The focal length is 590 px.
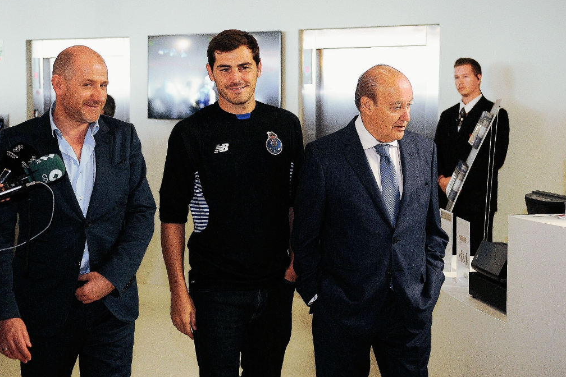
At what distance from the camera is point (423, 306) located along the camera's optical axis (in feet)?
6.54

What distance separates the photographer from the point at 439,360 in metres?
2.80

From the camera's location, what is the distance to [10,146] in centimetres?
195

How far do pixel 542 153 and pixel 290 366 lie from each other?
270cm

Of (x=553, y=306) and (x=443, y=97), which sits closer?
(x=553, y=306)

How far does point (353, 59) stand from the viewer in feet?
17.5

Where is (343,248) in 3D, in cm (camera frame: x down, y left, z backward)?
(20, -20, -199)

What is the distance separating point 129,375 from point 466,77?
11.6ft

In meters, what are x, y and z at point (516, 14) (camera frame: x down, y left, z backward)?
(-1.41, -1.89, -4.75)

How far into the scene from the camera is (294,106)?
17.7ft

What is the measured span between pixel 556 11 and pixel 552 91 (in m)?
0.63

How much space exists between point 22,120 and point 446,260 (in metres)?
4.66

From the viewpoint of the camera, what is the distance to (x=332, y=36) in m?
5.28

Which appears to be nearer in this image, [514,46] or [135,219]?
[135,219]

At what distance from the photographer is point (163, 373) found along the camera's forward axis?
146 inches

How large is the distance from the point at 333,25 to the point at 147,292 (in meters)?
3.00

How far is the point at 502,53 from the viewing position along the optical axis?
4807mm

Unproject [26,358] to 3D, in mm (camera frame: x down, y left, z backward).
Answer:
(535, 807, -1869)

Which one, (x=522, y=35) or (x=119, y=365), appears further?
(x=522, y=35)

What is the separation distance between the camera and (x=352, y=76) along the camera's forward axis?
211 inches

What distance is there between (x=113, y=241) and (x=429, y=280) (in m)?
1.11
